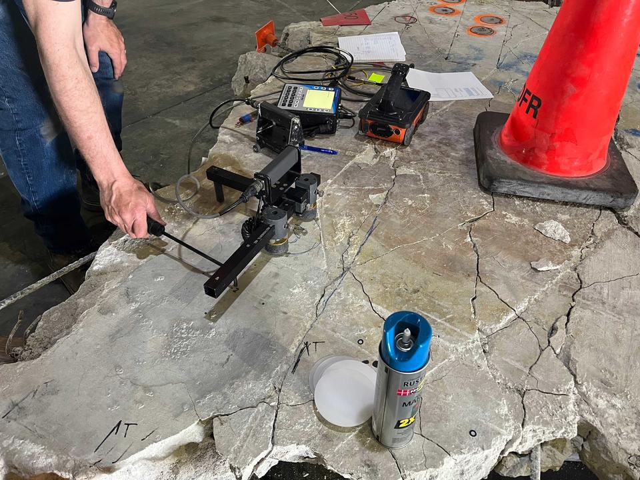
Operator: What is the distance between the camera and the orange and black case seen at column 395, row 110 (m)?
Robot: about 1.540 metres
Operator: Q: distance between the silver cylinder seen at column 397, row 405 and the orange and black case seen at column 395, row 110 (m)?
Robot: about 0.899 metres
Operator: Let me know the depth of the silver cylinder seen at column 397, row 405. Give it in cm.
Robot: about 86.7 centimetres
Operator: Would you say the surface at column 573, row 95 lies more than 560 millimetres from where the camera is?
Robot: yep
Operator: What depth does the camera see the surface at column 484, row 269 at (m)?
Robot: about 1.213 metres
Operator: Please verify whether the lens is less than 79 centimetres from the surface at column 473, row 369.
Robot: nope
